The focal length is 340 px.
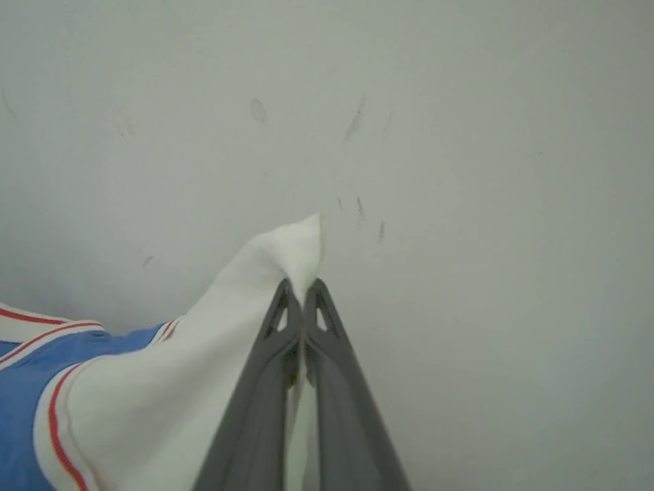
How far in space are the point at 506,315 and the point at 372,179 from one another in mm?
135

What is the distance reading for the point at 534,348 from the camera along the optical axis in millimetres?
251

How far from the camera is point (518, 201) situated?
8.47 inches

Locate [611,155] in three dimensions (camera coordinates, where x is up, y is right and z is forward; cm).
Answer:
(5.2, 16.3, 19.9)

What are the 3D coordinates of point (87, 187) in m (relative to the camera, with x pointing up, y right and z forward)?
(0.045, -0.187, 0.249)

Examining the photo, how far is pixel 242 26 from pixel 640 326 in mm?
326

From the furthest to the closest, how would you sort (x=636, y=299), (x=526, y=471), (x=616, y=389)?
(x=526, y=471)
(x=616, y=389)
(x=636, y=299)

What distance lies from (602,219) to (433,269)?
0.104 meters

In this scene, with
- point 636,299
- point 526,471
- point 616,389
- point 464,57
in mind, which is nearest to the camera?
point 464,57

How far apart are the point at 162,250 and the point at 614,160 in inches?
12.15

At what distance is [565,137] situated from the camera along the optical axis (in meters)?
0.199

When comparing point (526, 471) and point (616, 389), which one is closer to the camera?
point (616, 389)

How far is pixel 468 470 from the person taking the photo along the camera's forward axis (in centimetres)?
30.6

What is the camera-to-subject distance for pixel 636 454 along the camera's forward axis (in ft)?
0.910

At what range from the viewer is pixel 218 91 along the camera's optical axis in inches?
8.34

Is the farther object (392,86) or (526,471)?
(526,471)

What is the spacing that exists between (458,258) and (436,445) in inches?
7.05

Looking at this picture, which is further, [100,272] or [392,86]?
[100,272]

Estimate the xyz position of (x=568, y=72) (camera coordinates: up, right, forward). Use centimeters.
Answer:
(9.4, 13.2, 18.7)

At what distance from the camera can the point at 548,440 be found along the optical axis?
282 millimetres

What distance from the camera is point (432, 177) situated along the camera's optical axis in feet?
0.710

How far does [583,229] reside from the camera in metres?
0.216

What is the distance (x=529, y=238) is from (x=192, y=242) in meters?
0.235
